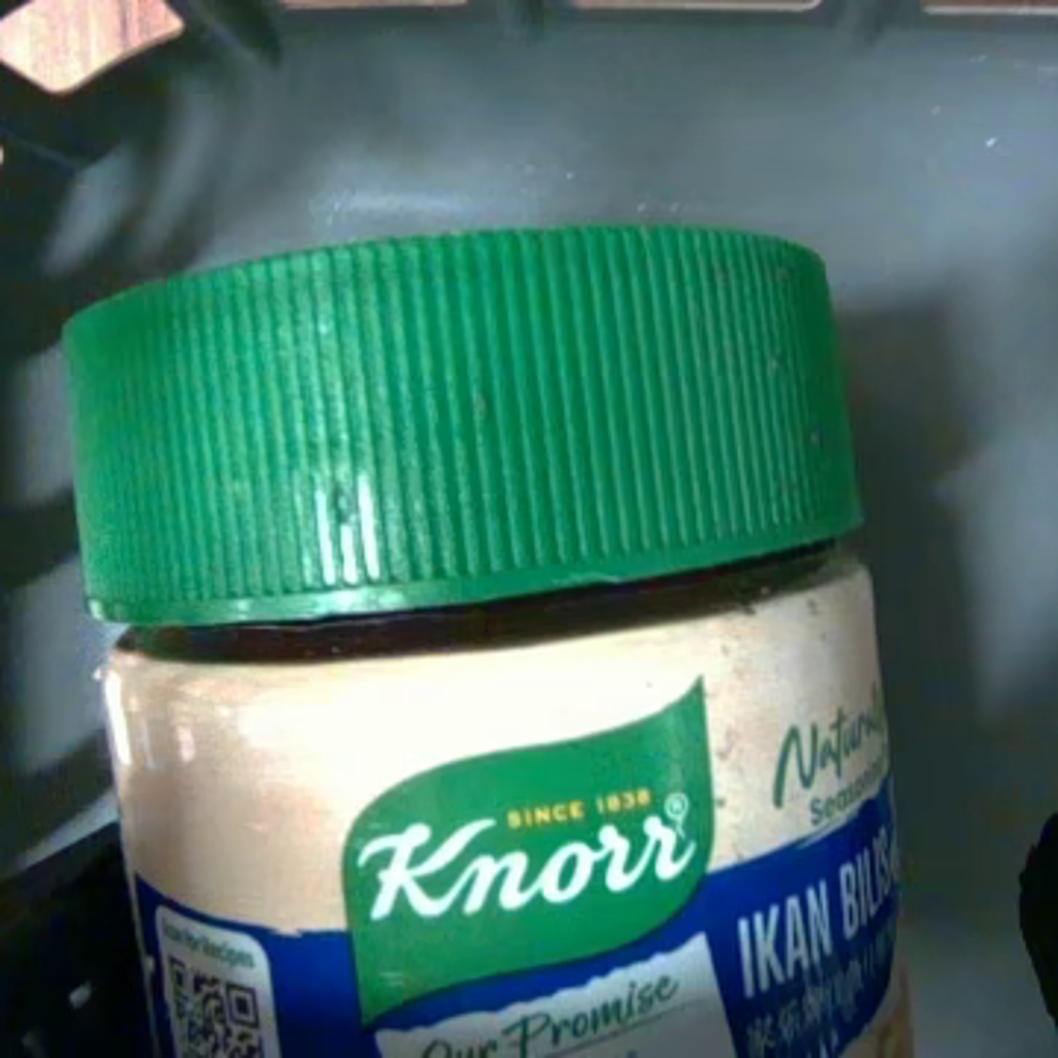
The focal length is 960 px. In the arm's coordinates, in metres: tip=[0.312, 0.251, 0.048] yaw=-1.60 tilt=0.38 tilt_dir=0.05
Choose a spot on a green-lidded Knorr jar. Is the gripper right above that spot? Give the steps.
Green-lidded Knorr jar: pixel (504, 768)
Spot straight below the gripper: (590, 867)
Error right in the image: about -0.004 m
Error up in the image: about 0.021 m
Image right, in the arm's axes = (cos(yaw), sin(yaw)) = (cos(-1.60), sin(-1.60)) = (-0.029, -1.000)
Image up, in the arm's axes = (-sin(yaw), cos(yaw)) = (1.000, -0.029)
Move = error right * image right + error up * image up = -0.004 * (-0.029, -1.000) + 0.021 * (1.000, -0.029) = (0.021, 0.003) m
Target = tip + move = (0.312, 0.251) + (0.021, 0.003) = (0.333, 0.254) m
Length of the move = sqrt(0.021^2 + 0.003^2) = 0.021 m
Lined up (within 0.02 m)? 0.021 >= 0.02, so no
